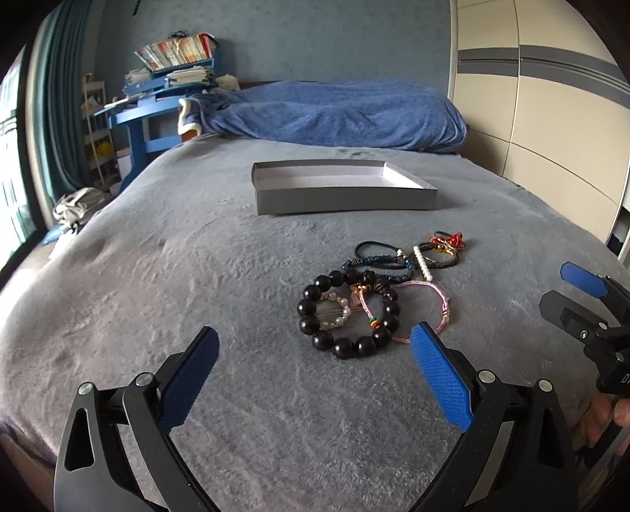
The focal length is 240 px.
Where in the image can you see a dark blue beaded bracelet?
(378,270)

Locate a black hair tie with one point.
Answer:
(374, 250)

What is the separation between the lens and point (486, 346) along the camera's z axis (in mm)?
147

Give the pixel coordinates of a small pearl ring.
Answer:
(337, 313)

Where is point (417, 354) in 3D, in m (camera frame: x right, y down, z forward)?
(0.049, 0.044, 0.102)

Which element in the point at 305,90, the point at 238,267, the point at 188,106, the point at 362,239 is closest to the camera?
the point at 238,267

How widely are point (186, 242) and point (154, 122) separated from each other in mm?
1968

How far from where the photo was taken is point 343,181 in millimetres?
456

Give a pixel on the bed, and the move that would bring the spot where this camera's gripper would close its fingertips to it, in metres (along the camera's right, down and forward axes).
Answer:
(158, 276), offset (-0.156, -0.019, 0.075)

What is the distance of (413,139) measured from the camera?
917 millimetres

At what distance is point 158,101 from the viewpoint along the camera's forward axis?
1001mm

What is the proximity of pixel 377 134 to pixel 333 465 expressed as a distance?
3.647 feet

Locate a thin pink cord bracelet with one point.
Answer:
(425, 311)

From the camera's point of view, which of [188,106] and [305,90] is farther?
[305,90]

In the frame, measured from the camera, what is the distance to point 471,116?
136.6cm

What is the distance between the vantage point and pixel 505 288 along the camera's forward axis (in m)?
0.206

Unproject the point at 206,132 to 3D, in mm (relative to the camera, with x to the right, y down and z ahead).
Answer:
(-480, -563, 885)

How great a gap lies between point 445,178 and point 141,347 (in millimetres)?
732

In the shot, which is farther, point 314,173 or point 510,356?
point 314,173

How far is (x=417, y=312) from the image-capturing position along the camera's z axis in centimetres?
18.3

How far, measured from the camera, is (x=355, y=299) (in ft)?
0.643

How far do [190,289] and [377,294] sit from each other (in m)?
0.164
